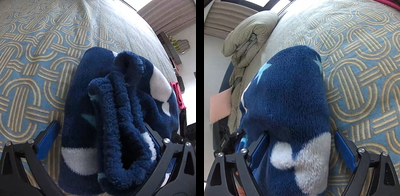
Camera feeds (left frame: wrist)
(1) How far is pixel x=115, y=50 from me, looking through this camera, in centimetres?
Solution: 23.8
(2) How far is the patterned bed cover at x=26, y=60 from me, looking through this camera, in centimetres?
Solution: 11.1
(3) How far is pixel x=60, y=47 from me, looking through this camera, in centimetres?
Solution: 15.2
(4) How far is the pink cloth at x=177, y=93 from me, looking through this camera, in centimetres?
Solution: 38.3
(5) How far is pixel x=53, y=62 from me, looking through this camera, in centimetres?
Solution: 13.7
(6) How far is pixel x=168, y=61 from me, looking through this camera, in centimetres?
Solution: 64.3
